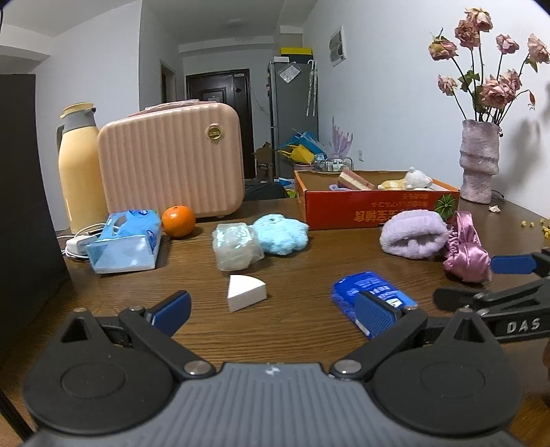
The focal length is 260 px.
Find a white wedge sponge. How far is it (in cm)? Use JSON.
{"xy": [247, 291], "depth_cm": 25.7}
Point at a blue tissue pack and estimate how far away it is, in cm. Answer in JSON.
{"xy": [127, 246], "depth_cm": 31.6}
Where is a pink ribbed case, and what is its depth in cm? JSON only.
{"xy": [161, 160], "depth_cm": 45.2}
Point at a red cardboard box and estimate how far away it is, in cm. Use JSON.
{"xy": [325, 208], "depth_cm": 42.9}
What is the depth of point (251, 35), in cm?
349.3
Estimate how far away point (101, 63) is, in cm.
188.8
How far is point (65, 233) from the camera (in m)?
0.500
